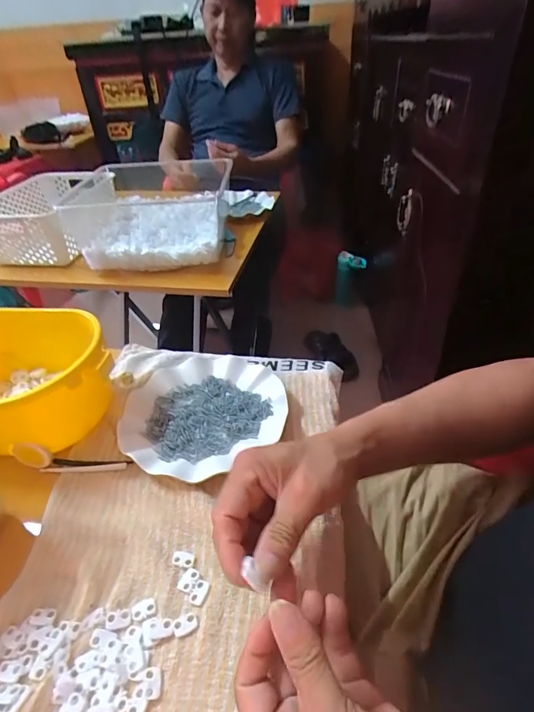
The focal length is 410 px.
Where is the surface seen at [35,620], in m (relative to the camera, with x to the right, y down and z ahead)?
(-0.180, 0.206, 0.319)

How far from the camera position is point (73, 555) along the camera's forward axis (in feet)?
1.178

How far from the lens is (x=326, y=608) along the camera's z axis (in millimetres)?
258

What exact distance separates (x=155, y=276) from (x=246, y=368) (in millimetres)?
369

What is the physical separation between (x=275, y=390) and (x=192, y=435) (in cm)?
11.2

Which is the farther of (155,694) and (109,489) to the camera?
(109,489)

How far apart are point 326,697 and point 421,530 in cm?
24.6

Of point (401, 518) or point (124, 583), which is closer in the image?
point (124, 583)

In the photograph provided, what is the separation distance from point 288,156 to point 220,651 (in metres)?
1.521

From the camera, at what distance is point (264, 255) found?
1725mm

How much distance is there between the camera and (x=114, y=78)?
151.7 centimetres

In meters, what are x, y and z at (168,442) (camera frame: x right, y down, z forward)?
(-0.107, 0.093, 0.442)

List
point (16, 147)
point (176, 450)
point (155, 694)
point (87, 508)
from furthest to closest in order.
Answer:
point (16, 147) > point (176, 450) > point (87, 508) > point (155, 694)

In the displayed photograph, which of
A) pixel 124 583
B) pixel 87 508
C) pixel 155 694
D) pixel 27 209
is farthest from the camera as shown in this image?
pixel 27 209

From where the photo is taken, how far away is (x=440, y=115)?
62.9 centimetres

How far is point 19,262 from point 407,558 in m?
0.911

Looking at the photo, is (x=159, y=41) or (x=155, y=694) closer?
(x=155, y=694)

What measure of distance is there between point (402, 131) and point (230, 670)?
115.1 cm

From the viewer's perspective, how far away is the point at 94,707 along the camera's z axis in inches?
10.86

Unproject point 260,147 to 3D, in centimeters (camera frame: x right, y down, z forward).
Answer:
(-2.7, -82.7, 162.6)

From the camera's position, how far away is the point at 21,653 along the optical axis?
0.302 metres

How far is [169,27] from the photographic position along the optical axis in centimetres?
153.4

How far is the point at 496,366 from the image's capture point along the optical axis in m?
0.406
